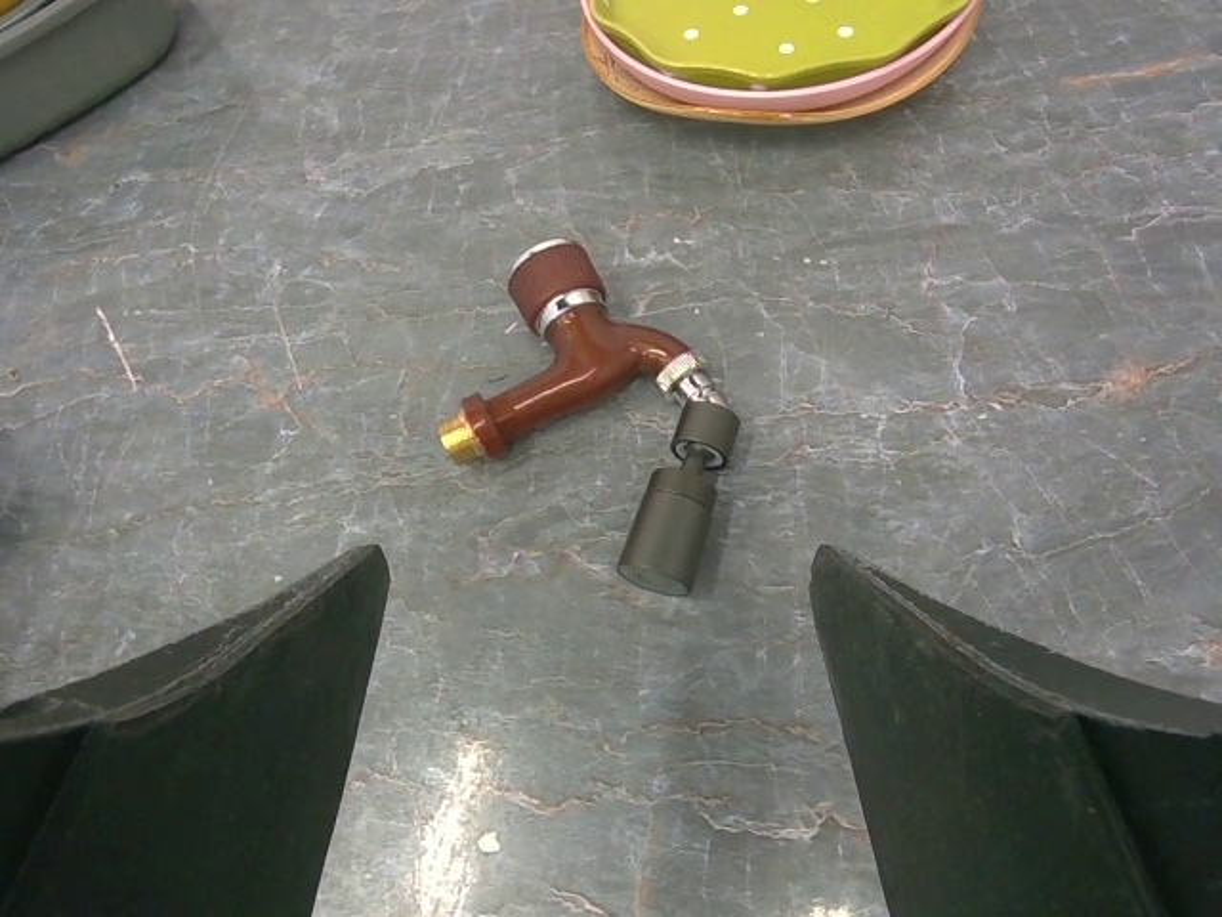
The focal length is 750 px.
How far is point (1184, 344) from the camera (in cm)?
28.8
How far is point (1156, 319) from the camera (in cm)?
29.5
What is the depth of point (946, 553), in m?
0.267
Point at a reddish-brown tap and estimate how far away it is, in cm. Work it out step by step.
Location: (558, 291)
Edge pixels: (533, 248), (576, 410)
Apparent size = sqrt((576 - 533)**2 + (410 - 248)**2) = 168 px
Real size ~ 7.0 cm
Distance = focal length * real size / apparent size = 750 * 7.0 / 168 = 31.2 cm
